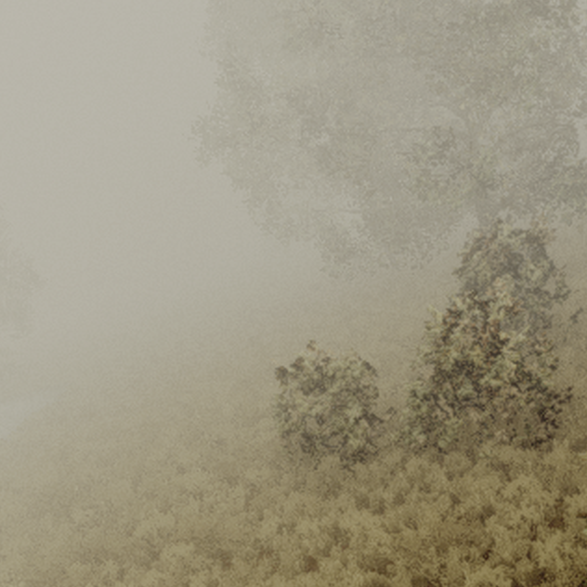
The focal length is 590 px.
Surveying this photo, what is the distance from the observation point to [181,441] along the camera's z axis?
49.0 feet

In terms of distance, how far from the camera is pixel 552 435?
8670 mm

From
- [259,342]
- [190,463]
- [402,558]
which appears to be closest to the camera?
[402,558]

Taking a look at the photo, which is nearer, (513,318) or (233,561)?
(233,561)

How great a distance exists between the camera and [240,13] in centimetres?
2710

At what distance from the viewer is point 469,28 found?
1557cm

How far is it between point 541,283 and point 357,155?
34.4 feet

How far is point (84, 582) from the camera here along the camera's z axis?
9.47m

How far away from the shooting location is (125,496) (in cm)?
1227

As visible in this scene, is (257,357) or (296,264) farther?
(296,264)

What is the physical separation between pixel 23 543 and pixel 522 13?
16176mm

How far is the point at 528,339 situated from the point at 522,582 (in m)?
4.14

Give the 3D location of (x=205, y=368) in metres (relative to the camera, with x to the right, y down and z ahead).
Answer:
(-3.16, 2.97, 22.62)

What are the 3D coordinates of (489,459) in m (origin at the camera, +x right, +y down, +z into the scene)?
(3.07, 2.63, 8.71)

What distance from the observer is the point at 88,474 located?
15275 mm

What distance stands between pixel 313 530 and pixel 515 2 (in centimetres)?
1350

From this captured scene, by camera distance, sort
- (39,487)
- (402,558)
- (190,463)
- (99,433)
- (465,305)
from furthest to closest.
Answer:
(99,433) → (39,487) → (190,463) → (465,305) → (402,558)

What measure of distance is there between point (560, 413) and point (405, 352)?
317 inches
